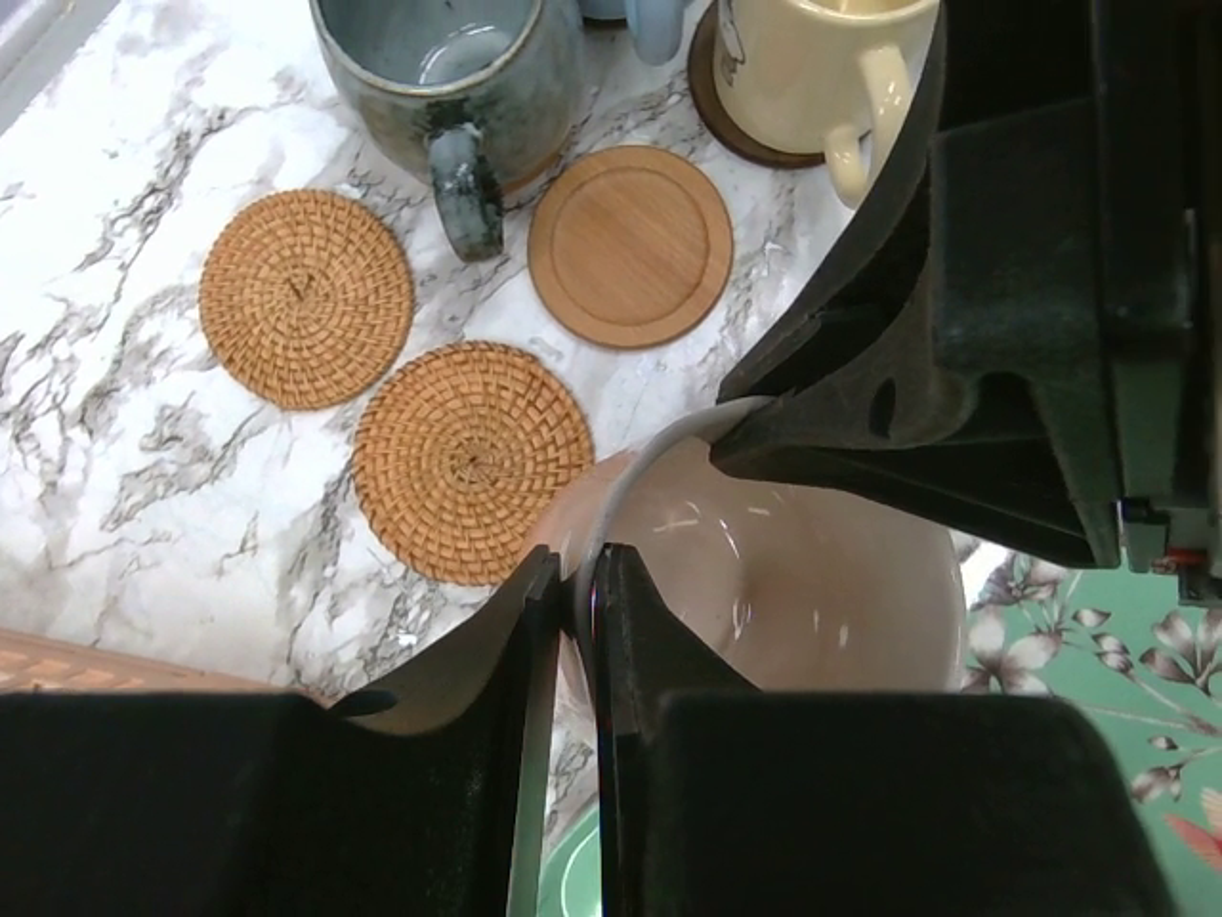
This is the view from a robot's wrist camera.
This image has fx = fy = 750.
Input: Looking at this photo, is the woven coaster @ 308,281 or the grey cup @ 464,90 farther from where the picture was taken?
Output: the woven coaster
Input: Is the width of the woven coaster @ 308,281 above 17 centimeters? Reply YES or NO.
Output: NO
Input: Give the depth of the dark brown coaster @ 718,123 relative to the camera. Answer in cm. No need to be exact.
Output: 33 centimeters
